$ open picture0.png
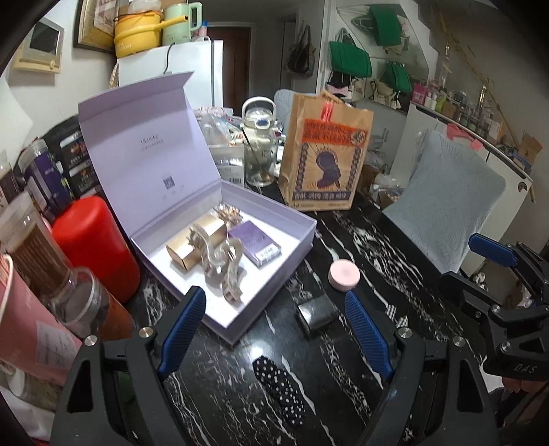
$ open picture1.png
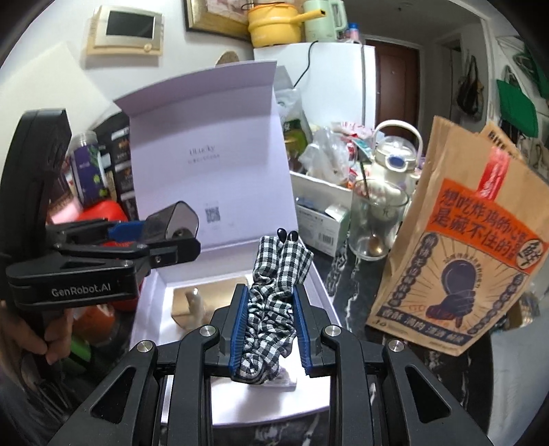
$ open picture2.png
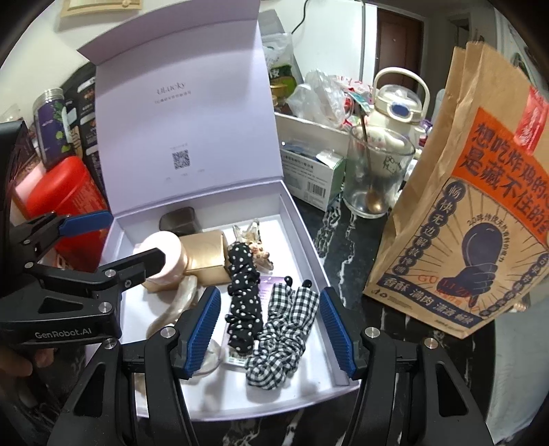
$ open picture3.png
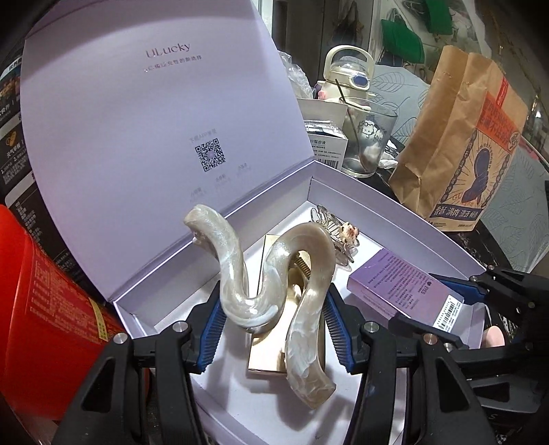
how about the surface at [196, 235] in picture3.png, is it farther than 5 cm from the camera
yes
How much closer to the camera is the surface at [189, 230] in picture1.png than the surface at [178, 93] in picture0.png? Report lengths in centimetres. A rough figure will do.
16 cm
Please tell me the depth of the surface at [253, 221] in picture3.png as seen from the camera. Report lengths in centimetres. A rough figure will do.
around 18 cm
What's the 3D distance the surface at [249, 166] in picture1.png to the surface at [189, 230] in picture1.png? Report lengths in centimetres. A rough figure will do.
around 14 cm
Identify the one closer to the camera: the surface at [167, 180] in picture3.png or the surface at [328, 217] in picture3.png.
the surface at [167, 180] in picture3.png
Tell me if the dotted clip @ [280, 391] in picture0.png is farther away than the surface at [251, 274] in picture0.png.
no
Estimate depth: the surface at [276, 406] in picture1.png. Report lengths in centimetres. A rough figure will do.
around 16 cm
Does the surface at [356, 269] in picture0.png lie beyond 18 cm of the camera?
yes
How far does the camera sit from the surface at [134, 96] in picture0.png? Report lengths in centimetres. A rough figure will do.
around 25 cm
